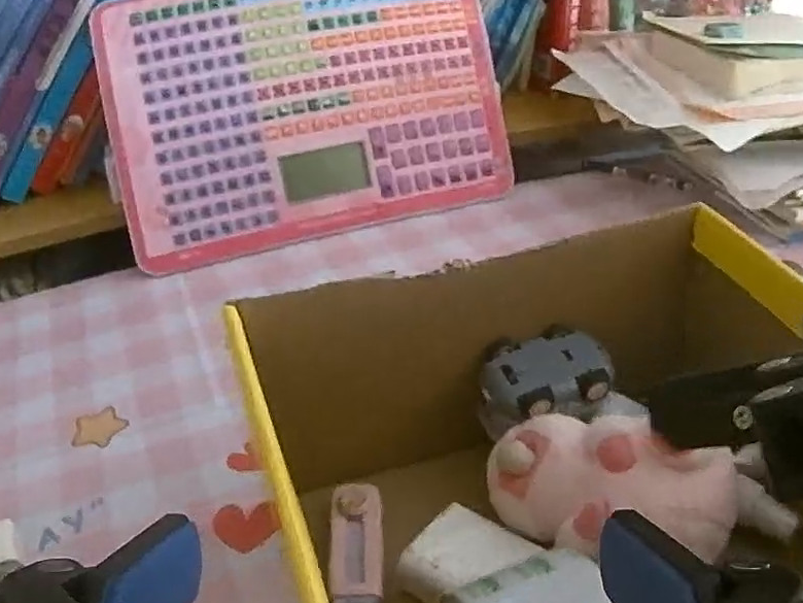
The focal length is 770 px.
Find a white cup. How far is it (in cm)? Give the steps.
Location: (458, 551)
Edge pixels: (397, 582), (500, 527)
Apparent size = √((500 − 397)² + (582 − 527)²) = 117 px
Actual size ≈ 4.9 cm
Depth = focal length × actual size / apparent size = 770 × 4.9 / 117 = 32.2 cm
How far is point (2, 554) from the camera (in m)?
0.32
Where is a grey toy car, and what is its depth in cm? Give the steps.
Location: (546, 376)
Edge pixels: (479, 392), (614, 368)
Apparent size = √((614 − 479)² + (392 − 368)²) = 137 px
Actual size ≈ 6.4 cm
Depth = focal length × actual size / apparent size = 770 × 6.4 / 137 = 36.0 cm
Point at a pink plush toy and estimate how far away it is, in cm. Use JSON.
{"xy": [607, 474], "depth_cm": 29.4}
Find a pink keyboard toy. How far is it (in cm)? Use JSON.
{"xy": [299, 113], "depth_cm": 57.6}
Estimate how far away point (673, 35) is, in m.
0.63
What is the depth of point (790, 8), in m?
0.73
